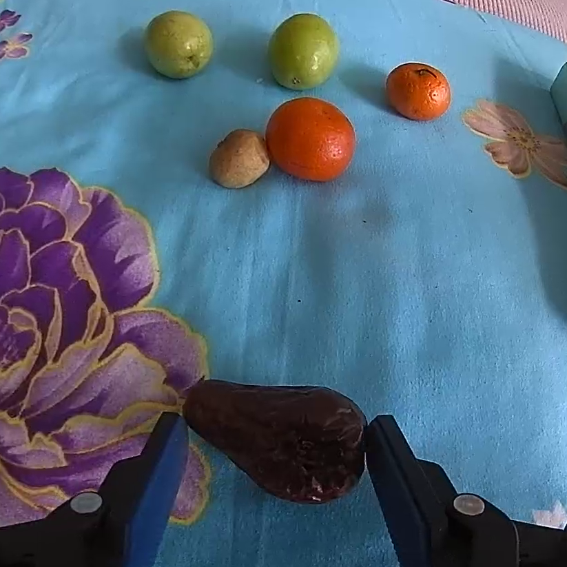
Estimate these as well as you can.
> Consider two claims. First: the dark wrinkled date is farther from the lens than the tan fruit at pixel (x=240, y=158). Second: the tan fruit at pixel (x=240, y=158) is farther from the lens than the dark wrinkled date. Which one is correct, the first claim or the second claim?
the second claim
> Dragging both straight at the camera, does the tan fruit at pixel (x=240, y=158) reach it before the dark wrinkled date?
no
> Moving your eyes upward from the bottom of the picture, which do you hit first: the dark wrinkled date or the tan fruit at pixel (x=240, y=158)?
the dark wrinkled date
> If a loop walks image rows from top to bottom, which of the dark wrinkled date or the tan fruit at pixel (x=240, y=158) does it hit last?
the dark wrinkled date
